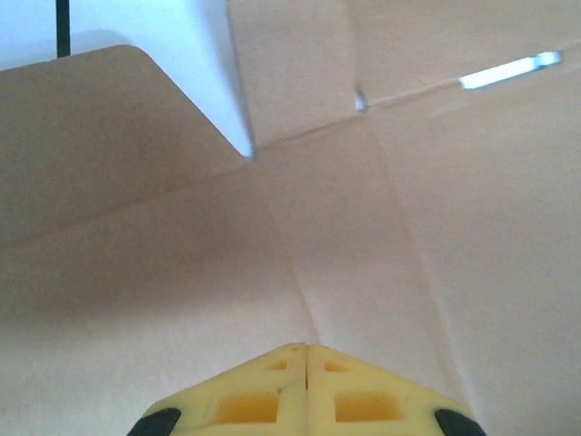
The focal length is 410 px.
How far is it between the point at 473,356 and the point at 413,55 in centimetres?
13.2

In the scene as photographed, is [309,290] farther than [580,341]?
No

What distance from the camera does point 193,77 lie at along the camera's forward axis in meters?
0.146

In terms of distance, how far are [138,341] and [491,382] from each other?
0.147 meters

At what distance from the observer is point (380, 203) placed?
16.4cm

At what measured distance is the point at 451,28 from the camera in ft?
0.583

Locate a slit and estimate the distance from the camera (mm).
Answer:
(507, 68), 185 mm

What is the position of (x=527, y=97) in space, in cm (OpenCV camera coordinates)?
(11.2, -5.7, 18.8)

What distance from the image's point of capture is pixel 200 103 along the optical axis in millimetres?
146

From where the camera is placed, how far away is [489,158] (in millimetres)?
181

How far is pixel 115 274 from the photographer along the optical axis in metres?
0.136

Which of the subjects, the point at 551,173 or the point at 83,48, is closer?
the point at 83,48

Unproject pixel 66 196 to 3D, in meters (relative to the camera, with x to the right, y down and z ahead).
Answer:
(-0.073, -0.007, 0.133)

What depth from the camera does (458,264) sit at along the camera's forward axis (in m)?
0.173

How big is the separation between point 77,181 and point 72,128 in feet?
0.058

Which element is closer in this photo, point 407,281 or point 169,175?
point 169,175

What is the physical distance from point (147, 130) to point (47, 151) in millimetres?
32

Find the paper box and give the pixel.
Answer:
(465,234)

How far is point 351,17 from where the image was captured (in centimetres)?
16.4
